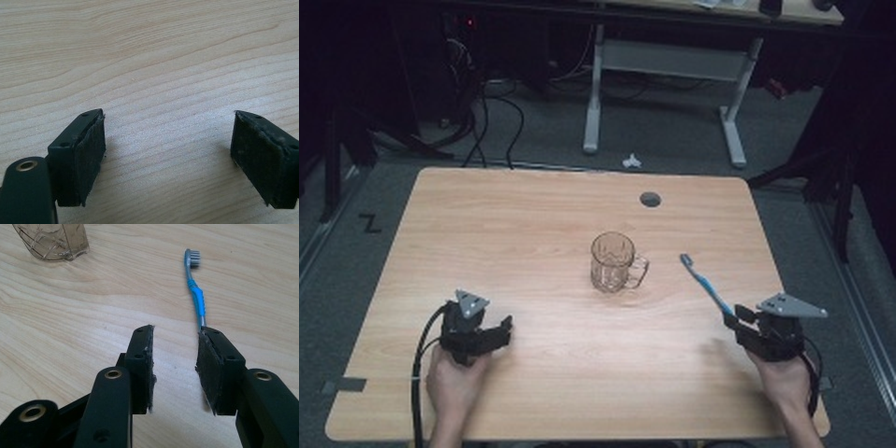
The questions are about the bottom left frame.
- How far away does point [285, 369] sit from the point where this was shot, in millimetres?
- approximately 164 millimetres
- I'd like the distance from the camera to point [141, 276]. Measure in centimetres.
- approximately 23.0 centimetres
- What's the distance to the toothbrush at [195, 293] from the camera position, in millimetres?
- approximately 198 millimetres
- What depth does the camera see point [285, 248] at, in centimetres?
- approximately 25.7 centimetres
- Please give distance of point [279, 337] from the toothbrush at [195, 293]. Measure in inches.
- approximately 3.5 inches
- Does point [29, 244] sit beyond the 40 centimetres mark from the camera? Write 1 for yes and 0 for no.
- 0
